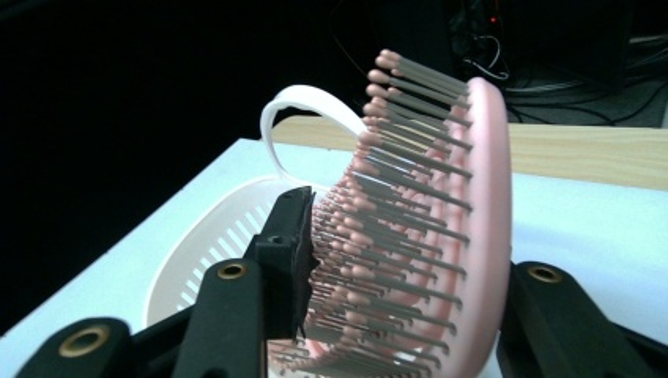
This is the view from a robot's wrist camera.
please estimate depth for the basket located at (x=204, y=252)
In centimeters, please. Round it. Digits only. 21
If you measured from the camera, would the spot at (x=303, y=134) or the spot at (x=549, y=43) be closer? spot at (x=303, y=134)
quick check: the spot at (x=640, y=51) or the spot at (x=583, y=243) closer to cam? spot at (x=583, y=243)
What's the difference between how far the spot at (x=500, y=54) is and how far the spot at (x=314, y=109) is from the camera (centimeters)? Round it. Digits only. 124
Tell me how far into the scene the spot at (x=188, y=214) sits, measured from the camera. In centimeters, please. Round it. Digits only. 42
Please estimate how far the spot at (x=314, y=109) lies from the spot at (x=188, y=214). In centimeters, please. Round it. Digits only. 35
